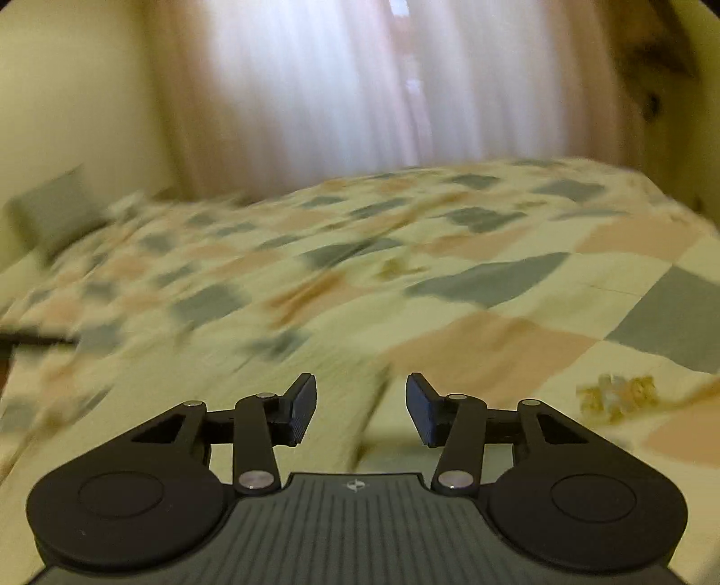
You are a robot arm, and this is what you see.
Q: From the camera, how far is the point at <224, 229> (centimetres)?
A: 87.8 centimetres or so.
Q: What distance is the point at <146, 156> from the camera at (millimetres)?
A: It's 1560 millimetres away.
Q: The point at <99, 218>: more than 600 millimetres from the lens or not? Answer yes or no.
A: Yes
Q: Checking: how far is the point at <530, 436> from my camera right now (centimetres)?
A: Maybe 7.1 centimetres.
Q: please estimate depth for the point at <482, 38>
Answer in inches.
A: Somewhere near 44.3 inches.
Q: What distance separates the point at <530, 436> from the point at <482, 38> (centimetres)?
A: 174.3 centimetres or so.
